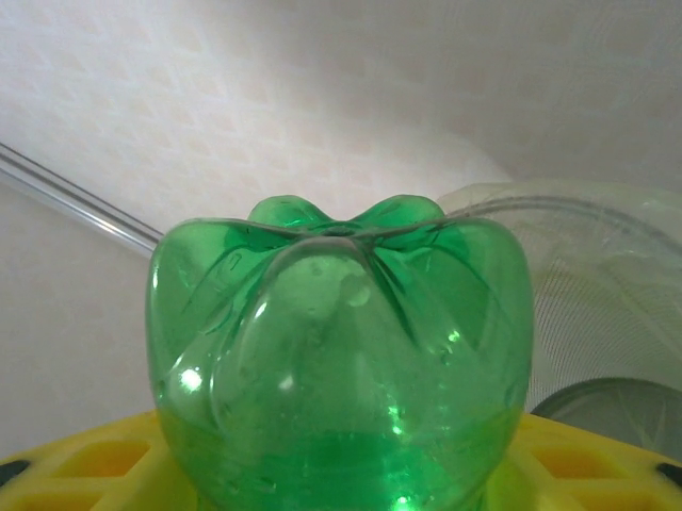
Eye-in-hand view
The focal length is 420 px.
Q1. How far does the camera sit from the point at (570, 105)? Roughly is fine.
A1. 0.33 m

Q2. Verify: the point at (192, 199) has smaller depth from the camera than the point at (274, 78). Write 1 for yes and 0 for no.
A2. 0

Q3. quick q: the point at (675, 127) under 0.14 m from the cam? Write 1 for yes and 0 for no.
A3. 0

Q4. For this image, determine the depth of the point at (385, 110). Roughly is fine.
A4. 0.37 m

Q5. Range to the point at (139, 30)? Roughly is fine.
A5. 0.36 m

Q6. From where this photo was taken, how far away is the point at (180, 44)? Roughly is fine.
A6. 0.36 m

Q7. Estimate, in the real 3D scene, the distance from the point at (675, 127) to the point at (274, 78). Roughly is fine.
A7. 0.33 m

